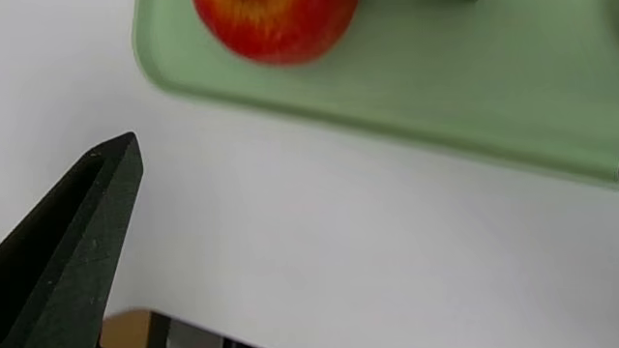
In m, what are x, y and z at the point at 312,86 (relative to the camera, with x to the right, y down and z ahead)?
(0.002, -0.048, 0.351)

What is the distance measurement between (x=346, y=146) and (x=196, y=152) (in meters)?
0.096

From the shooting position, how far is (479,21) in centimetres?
31.5

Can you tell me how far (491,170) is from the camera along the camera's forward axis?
31.8 centimetres

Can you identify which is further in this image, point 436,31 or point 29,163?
point 29,163

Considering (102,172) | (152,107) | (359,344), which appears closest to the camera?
(102,172)

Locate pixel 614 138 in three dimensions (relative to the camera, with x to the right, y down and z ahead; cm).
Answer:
(14.5, -1.7, 29.5)

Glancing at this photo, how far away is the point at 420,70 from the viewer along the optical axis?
1.076 ft

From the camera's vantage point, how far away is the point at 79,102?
41.7 centimetres

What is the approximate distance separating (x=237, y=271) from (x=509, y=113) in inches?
7.12

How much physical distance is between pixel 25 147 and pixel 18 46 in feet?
0.224

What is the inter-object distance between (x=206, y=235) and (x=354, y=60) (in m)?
0.139

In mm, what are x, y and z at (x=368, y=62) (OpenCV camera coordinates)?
(32, -60, 338)

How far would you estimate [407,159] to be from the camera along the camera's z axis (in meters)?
0.333

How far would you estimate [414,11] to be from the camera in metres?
0.327

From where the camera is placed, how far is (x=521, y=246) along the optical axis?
314 millimetres

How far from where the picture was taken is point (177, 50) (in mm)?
385

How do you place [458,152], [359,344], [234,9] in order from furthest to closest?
[359,344] > [458,152] > [234,9]

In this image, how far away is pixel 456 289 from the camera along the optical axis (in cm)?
32.9

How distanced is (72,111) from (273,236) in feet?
0.539

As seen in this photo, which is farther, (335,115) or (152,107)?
(152,107)

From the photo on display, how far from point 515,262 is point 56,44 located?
319mm

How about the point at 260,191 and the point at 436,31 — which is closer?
the point at 436,31
